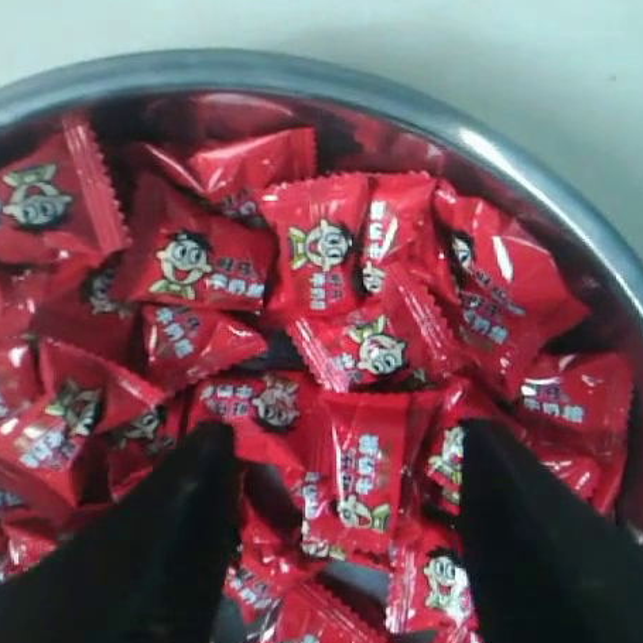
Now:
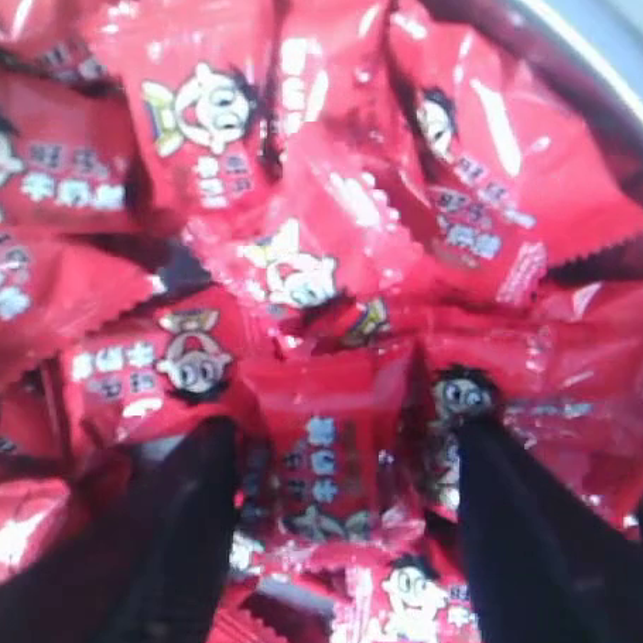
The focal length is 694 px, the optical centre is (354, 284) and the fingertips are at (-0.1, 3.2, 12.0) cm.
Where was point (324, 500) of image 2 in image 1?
[362, 493]
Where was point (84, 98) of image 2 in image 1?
[249, 231]
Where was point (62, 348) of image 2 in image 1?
[202, 379]
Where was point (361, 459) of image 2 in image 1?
[393, 467]
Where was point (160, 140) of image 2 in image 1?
[294, 260]
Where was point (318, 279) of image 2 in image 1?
[393, 353]
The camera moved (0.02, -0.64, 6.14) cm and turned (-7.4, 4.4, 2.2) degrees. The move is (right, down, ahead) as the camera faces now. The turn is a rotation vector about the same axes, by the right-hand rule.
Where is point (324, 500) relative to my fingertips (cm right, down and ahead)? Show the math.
Match in image 1: (362, 493)
Lens distortion: small
Without the rotation = (362, 493) rotated by (7.4, -4.4, -2.2) degrees = (315, 399)
Shift in y = 399 - 500 = -101 px
Pixels from centre = 399 - 284 = 115 px
Depth = (focal length × move down - pixels from centre × move ahead) / shift = (694 × (-0.64) - 115 × 6.14) / (-101) = (-444.16 - 706.1) / (-101) = -1150.26 / (-101) = 11.4 cm
Right of the camera = (x - centre x) × depth / focal length = (324 - 354) × 11.4 / 694 = -0.5 cm
Down from the camera = (y - centre y) × depth / focal length = (500 - 284) × 11.4 / 694 = 3.5 cm
From the fingertips = (right, down, depth) - fingertips = (-0.5, 3.5, 11.4) - (-0.1, 3.2, 12.0) = (-0.4, 0.3, -0.6) cm
Would the fingertips close on that exact spot? yes
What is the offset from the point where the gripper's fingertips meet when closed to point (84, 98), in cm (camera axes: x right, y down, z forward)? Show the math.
Match in image 1: (249, 231)
Lens distortion: small
Without the rotation = (249, 231) rotated by (7.4, -4.4, -2.2) degrees = (187, 143)
Shift in x = 187 - 84 = 103 px
Pixels from centre = 187 - 354 = -167 px
Depth = (focal length × move right - pixels from centre × move ahead) / shift = (694 × 0.02 - (-167) × 6.14) / 103 = (13.88 - (-1025.38)) / 103 = 1039.26 / 103 = 10.1 cm
Right of the camera = (x - centre x) × depth / focal length = (84 - 354) × 10.1 / 694 = -3.9 cm
Down from the camera = (y - centre y) × depth / focal length = (98 - 284) × 10.1 / 694 = -2.7 cm
From the fingertips = (right, down, depth) - fingertips = (-3.9, -2.7, 10.1) - (-0.1, 3.2, 12.0) = (-3.8, -5.9, -1.9) cm
Would the fingertips close on that exact spot? no
